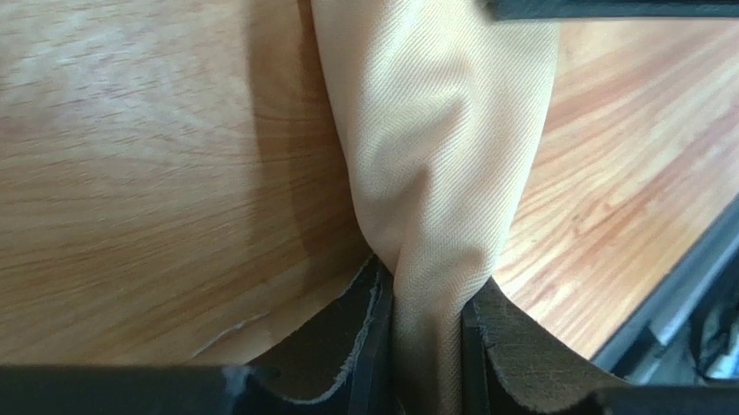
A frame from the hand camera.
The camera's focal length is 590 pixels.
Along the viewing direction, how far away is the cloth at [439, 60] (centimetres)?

Somewhere near 11.7 cm.

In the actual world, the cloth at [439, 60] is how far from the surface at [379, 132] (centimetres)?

Best guess: 1.9 cm.

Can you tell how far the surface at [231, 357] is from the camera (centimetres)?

Approximately 13.1 cm.

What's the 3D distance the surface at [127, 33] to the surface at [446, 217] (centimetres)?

The distance is about 6.6 cm.

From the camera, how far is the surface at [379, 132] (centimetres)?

That's 11.9 cm.

